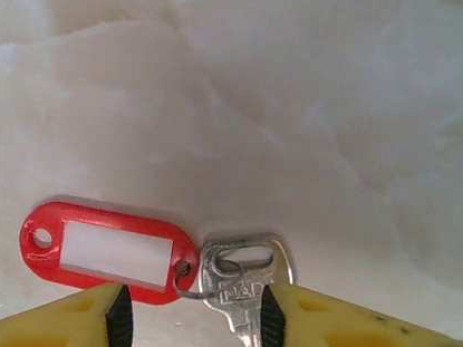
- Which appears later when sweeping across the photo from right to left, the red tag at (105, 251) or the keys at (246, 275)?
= the red tag
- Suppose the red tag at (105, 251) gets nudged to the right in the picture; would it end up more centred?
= yes
